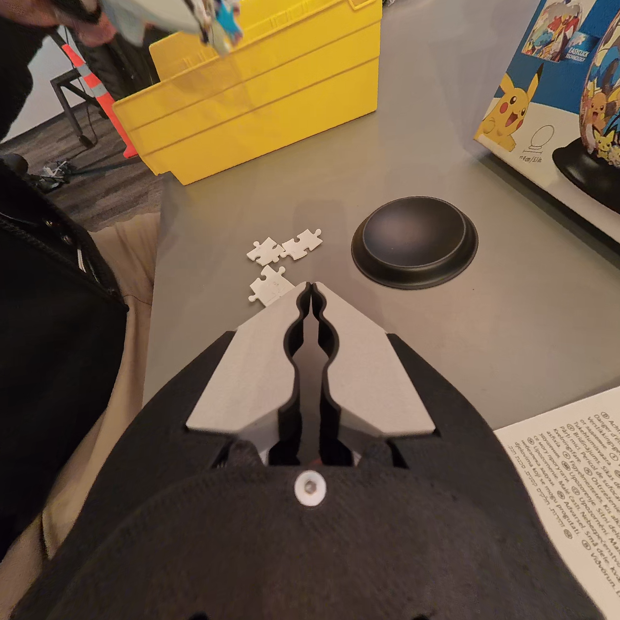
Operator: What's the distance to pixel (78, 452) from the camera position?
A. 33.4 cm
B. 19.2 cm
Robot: B
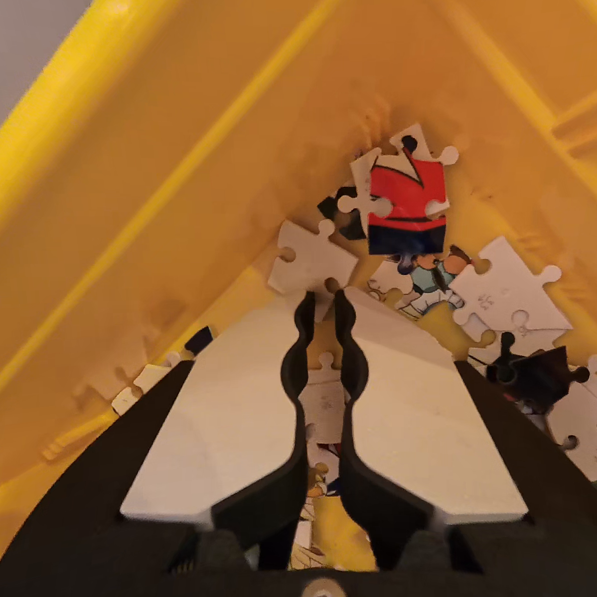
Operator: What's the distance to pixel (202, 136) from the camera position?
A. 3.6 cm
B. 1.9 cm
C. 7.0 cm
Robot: C
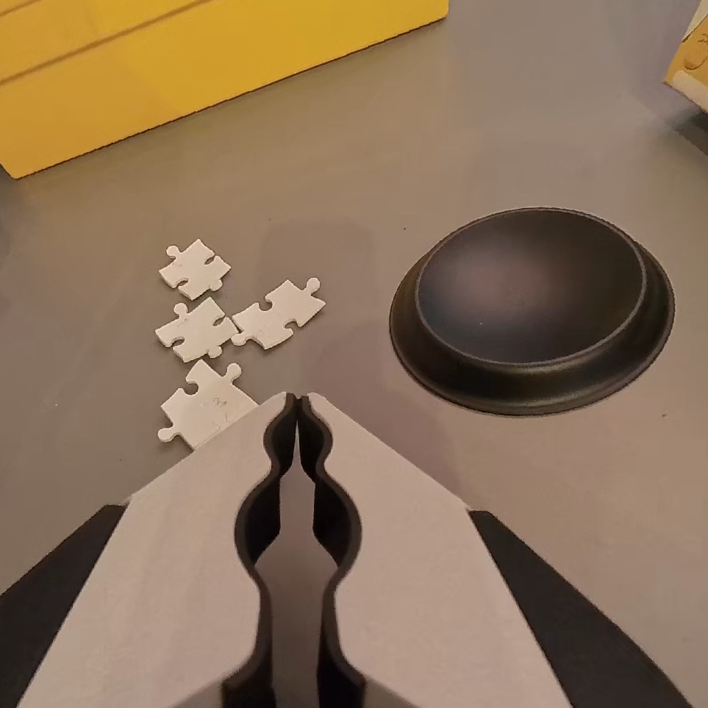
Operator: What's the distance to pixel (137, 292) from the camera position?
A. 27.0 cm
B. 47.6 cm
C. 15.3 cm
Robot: A
